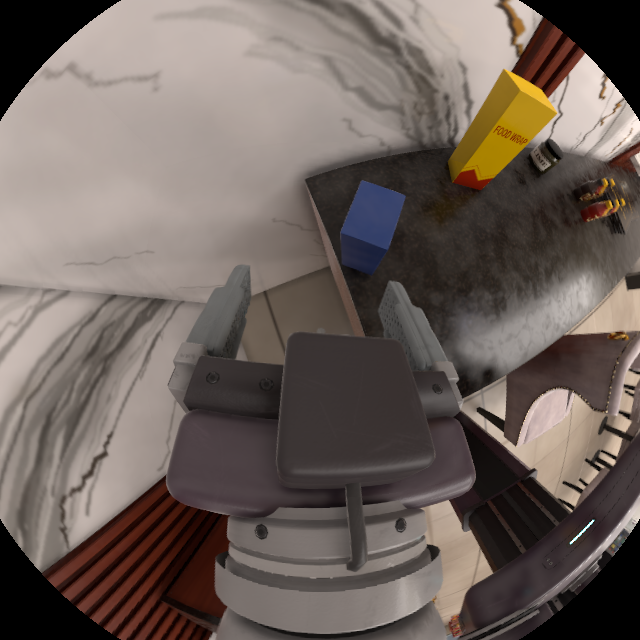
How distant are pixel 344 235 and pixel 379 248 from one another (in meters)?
0.041

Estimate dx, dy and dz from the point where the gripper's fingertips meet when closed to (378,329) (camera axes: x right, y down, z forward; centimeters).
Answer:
(10.0, 3.8, 22.0)

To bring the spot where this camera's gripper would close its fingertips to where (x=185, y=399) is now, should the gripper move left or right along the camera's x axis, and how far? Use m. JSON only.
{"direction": "left", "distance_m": 0.040}

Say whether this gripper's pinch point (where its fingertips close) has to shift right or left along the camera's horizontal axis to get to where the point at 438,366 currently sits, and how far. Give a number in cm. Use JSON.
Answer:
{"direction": "right", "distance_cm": 5.6}

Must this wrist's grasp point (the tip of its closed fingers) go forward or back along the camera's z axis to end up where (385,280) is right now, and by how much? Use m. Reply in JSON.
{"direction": "forward", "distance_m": 0.217}

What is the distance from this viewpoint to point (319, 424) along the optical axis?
0.127 ft

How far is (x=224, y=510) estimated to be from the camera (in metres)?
0.038

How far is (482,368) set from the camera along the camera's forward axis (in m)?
0.354

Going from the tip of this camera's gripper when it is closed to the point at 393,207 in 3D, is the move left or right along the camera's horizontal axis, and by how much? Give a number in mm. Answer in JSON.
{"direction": "right", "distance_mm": 84}

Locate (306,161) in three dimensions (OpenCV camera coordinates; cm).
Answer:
(-2.6, -30.5, 36.3)

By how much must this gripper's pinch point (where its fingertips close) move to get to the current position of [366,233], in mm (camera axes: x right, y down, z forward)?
(51, -71, 72)

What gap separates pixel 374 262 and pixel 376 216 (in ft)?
0.248

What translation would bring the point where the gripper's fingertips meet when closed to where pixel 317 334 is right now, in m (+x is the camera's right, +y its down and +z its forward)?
(0.000, 0.025, -0.100)

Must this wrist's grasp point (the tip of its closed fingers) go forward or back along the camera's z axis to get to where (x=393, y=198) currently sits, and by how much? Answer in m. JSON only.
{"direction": "forward", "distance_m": 0.068}

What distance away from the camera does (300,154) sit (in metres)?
0.337

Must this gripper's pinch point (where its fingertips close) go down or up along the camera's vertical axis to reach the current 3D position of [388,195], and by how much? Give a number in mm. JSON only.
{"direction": "up", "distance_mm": 121}

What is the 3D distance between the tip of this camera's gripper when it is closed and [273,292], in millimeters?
1187

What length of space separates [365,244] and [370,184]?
76 millimetres

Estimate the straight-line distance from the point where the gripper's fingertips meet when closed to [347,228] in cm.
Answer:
11.2

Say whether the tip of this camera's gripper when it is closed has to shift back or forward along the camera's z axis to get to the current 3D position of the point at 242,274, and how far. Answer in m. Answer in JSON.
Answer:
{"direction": "back", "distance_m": 0.025}
